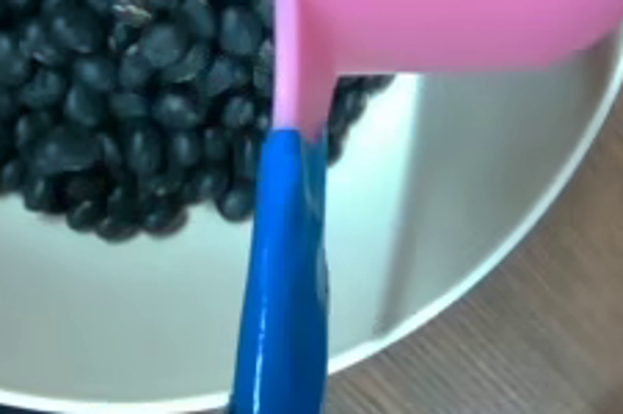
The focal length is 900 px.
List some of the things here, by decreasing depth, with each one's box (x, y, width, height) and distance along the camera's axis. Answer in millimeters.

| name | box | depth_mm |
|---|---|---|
| black bean | [218, 182, 38, 42] | 196 |
| black bean | [124, 124, 41, 53] | 183 |
| black bean | [135, 19, 55, 50] | 173 |

